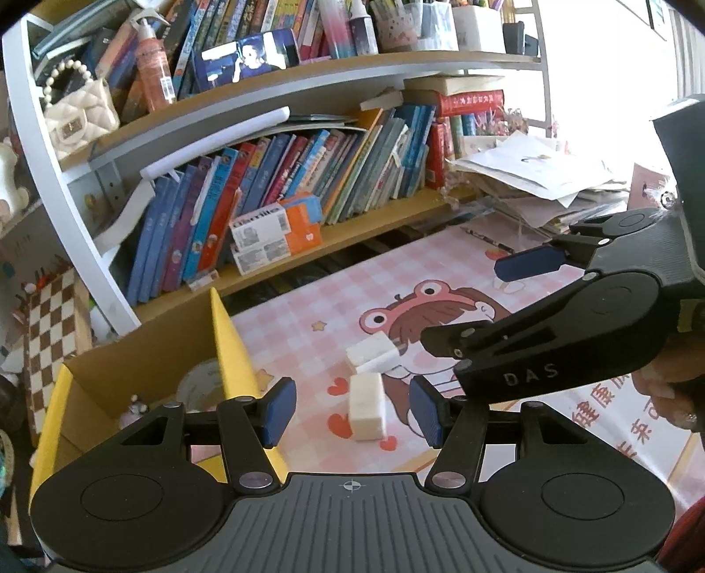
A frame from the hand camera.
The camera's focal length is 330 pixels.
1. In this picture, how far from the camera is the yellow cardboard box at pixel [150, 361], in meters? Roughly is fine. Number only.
0.33
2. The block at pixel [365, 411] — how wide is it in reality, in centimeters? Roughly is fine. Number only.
3
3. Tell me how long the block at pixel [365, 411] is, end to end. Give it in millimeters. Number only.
63
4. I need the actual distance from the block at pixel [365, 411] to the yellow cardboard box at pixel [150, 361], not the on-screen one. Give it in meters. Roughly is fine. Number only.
0.26
